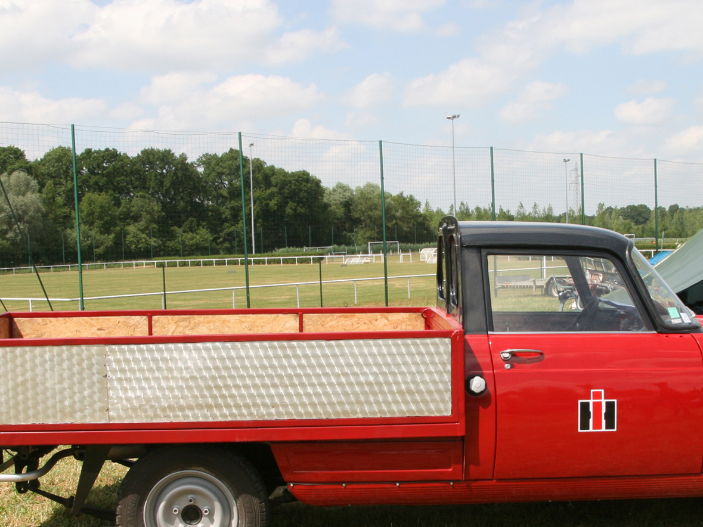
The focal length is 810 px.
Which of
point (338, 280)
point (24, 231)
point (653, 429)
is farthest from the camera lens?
point (338, 280)

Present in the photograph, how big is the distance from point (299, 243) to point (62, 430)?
16562 mm

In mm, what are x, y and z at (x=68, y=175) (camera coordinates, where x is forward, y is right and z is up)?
(13972, -4557, 1405)

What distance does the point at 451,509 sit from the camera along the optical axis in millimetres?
4744

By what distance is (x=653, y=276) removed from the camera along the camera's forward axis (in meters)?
4.06

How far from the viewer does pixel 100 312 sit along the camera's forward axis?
546 cm

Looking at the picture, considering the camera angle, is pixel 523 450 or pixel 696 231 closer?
pixel 523 450

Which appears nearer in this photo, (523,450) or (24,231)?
(523,450)

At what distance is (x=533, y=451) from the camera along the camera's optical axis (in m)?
3.72

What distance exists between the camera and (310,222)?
62.9ft

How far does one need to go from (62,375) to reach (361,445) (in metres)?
1.38

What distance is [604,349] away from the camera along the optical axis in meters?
3.77

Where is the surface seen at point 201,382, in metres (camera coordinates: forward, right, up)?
(3.79, -0.68, -0.55)

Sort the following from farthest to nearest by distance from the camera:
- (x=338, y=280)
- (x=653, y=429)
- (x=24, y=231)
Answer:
1. (x=338, y=280)
2. (x=24, y=231)
3. (x=653, y=429)

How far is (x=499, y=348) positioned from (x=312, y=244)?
665 inches

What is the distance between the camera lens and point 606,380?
3705 millimetres

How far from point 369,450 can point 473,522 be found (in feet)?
3.49

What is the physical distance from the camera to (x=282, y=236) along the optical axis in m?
19.3

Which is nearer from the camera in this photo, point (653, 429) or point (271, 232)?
point (653, 429)

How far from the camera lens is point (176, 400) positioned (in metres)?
3.79

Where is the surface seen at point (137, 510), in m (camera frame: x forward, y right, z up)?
(3.93, -1.01, -1.17)

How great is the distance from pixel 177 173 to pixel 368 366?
13934 mm

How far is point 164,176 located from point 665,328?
1518 centimetres
